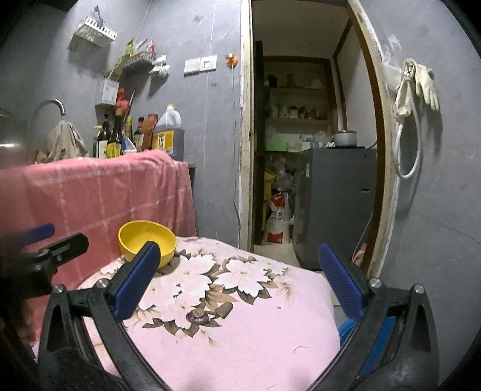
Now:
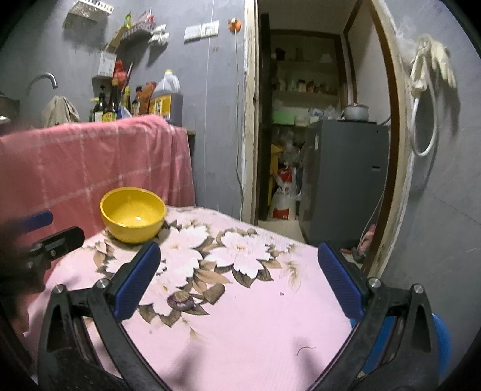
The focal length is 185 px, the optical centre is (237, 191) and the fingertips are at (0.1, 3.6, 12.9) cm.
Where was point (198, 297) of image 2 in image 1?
[211, 313]
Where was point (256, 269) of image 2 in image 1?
[257, 289]
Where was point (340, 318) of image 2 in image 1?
[328, 324]
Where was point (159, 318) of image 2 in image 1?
[181, 330]
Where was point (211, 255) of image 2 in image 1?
[219, 279]
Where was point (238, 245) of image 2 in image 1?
[241, 270]
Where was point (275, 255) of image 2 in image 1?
[272, 277]
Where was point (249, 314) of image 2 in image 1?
[254, 324]
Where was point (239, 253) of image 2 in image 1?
[242, 277]
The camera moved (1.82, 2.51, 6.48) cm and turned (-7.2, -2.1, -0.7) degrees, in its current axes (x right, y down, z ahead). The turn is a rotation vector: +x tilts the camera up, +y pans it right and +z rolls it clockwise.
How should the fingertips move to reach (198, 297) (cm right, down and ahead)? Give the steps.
In image 1: (211, 313)
Lens distortion: large, but it mostly cancels out here
Corrected for the turn = (211, 313) rotated by (7.2, 2.1, 0.7) degrees = (218, 281)
Disparity in x = 218 - 198 = 20 px
Pixels from centre = 218 - 237 = -19 px
Depth = (focal length * move right - pixels from centre * move ahead) / disparity = (185 * 1.82 - (-19) * 6.48) / 20 = (336.7 - (-123.12)) / 20 = 459.82 / 20 = 23.0 cm
Right of the camera ~ -5.6 cm
Down from the camera ~ 15.2 cm
From the fingertips = (right, down, depth) - fingertips = (-5.6, 15.2, 23.0) - (0.1, 3.6, 12.9) = (-5.7, 11.6, 10.1) cm
Between the fingers? no
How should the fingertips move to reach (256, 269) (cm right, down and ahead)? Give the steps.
In image 1: (257, 289)
Lens distortion: too large to triangulate
Estimated depth ~ 27.0 cm
Right of the camera ~ 3.0 cm
Down from the camera ~ 12.3 cm
From the fingertips = (right, down, depth) - fingertips = (3.0, 12.3, 27.0) - (0.1, 3.6, 12.9) = (2.9, 8.7, 14.1) cm
Between the fingers? no
